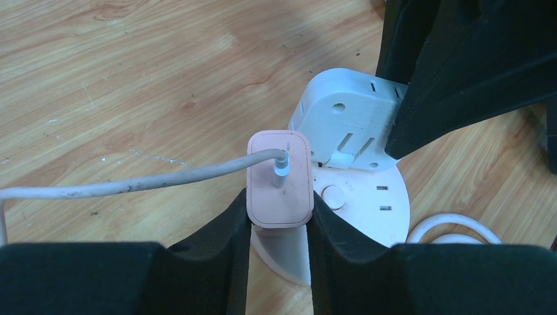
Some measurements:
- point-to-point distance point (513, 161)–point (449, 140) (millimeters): 67
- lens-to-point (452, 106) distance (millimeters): 114
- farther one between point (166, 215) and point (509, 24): point (166, 215)
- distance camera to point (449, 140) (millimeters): 243
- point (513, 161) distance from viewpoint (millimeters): 252
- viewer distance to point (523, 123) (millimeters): 273
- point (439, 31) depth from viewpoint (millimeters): 90
